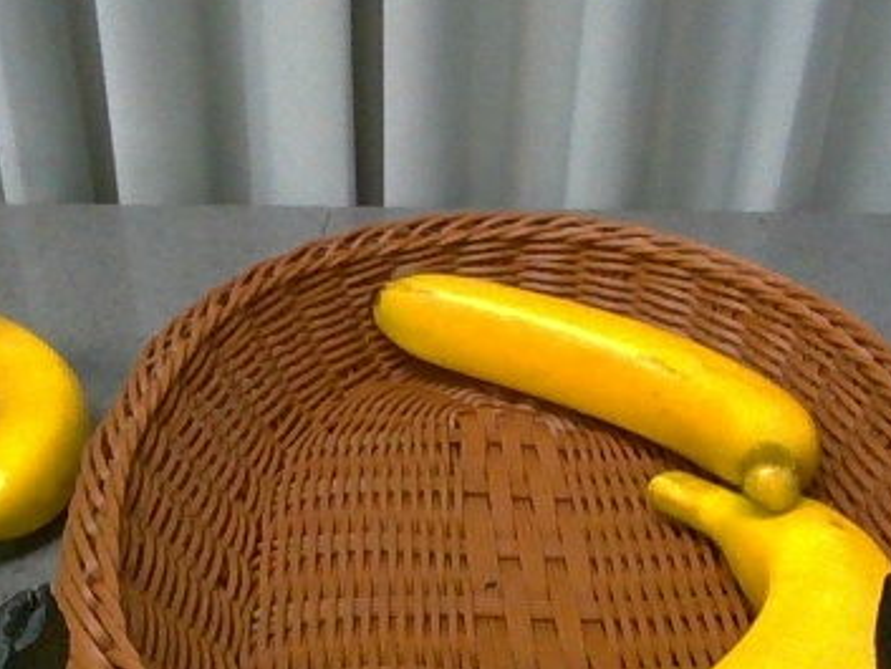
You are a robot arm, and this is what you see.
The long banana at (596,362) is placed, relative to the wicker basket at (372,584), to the right in this shot.
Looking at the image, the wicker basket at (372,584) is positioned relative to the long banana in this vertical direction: down.
